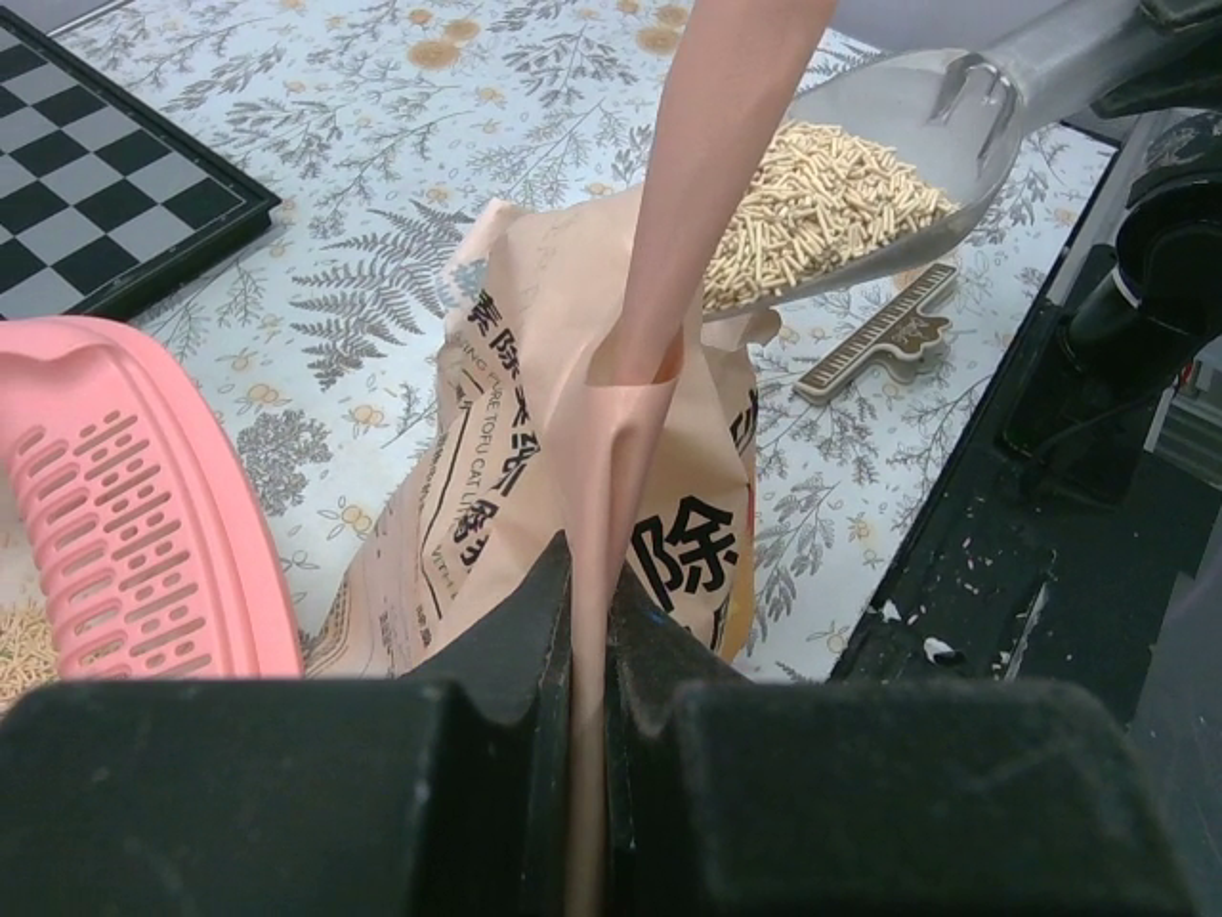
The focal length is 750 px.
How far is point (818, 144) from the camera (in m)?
0.20
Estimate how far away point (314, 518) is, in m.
0.37
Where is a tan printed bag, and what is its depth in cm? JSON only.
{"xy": [531, 285], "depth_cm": 14.9}
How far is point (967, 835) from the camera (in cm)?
2.9
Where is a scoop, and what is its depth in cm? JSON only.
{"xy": [951, 109], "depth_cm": 20.3}
